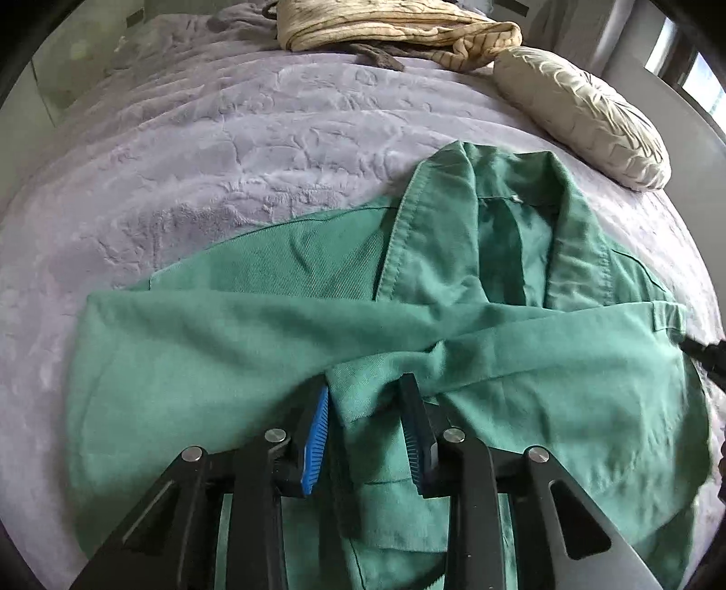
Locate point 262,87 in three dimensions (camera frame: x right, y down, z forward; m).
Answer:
(-0.111, -0.232, 0.235)

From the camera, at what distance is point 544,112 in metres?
0.269

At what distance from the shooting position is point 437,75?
1.038 ft

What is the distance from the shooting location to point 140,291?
0.116m

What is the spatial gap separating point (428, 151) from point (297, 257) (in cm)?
13.8

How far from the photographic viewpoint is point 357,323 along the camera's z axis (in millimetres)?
113

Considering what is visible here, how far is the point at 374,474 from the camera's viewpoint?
3.63 inches

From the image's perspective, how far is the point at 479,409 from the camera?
106mm

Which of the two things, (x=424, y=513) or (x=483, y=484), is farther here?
(x=424, y=513)

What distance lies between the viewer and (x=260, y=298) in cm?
11.5

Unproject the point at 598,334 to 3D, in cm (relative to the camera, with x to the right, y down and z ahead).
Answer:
(14.0, 2.2, 12.4)

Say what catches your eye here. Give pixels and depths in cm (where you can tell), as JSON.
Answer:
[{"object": "beige striped garment", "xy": [399, 27]}, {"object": "cream pleated cushion", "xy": [585, 118]}, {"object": "lavender bed cover", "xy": [203, 158], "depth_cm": 17.6}, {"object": "large green jacket", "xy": [217, 363], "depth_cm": 10.6}]

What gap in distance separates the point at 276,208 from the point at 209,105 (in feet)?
0.694

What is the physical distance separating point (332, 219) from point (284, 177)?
60 millimetres

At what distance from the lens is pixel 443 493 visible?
60 mm

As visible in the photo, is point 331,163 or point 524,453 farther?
point 331,163

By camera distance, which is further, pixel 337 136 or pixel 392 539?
pixel 337 136

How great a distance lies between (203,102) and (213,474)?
1.133 ft
